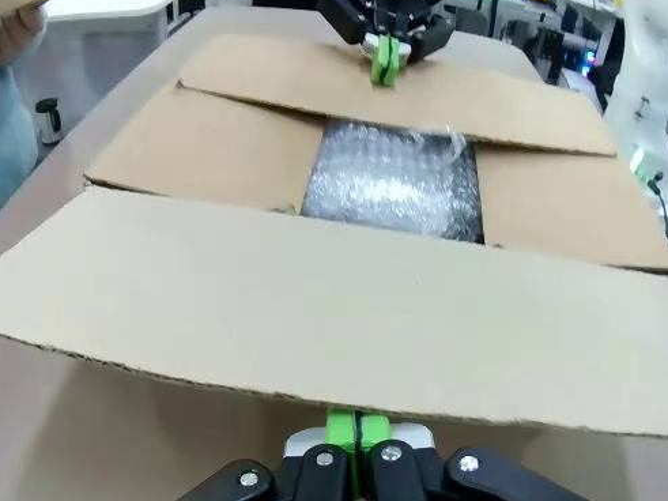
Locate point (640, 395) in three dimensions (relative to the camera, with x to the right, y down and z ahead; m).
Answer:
(0.100, 0.047, 0.135)

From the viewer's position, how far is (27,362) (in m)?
0.269

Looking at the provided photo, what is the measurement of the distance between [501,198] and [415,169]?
6.1 centimetres

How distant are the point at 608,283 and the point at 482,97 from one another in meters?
0.221

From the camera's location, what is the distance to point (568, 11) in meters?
1.946

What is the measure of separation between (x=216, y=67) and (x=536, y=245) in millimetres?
277

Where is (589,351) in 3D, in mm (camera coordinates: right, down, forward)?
(89, 35, 154)

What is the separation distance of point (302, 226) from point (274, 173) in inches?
2.50

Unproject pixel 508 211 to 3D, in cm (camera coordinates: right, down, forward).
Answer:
(10.6, -2.4, 28.8)

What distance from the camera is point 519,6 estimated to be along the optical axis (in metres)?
1.894

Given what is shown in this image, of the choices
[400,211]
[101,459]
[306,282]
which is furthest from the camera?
[400,211]

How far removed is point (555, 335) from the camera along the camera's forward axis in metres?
0.162

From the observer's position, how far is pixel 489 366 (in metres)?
0.144

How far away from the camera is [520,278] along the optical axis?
21.4cm

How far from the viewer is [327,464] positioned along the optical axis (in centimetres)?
10.0

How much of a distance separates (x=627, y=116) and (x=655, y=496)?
2.123ft

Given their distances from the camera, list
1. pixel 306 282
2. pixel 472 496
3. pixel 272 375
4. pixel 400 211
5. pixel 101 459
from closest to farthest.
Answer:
pixel 472 496 → pixel 272 375 → pixel 306 282 → pixel 101 459 → pixel 400 211

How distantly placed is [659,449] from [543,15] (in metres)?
2.138

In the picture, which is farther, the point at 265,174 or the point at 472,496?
the point at 265,174

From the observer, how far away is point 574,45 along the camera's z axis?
2.028 m

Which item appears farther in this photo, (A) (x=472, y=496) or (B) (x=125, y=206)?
(B) (x=125, y=206)

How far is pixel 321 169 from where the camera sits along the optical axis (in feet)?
1.048

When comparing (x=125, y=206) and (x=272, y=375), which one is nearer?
(x=272, y=375)
